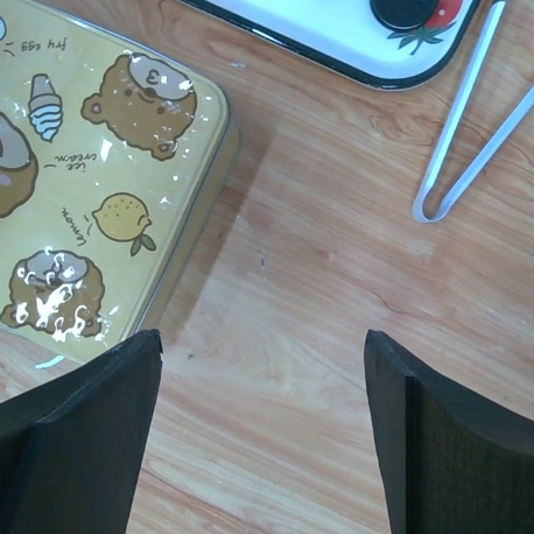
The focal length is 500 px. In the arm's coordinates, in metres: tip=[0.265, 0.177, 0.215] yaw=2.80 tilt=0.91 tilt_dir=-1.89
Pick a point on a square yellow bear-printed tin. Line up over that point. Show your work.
Square yellow bear-printed tin: at (57, 156)
Where the gripper would land: (283, 318)
Offset right in the picture ~ -0.129 m
Offset up in the picture ~ 0.095 m
Picture right, in the arm's axes = (cos(yaw), sin(yaw)) = (cos(2.80), sin(2.80)) = (-0.942, 0.335)
Picture up, in the arm's axes = (-sin(yaw), cos(yaw)) = (-0.335, -0.942)
Move = offset right * picture right + offset up * picture up = -0.129 * (-0.942, 0.335) + 0.095 * (-0.335, -0.942) = (0.090, -0.133) m
Target = tip + move = (0.265, 0.177) + (0.090, -0.133) = (0.355, 0.044) m
Length of the move = sqrt(0.090**2 + (-0.133)**2) = 0.161 m
Lined up to begin with (within 0.02 m)? 0.161 >= 0.02, so no
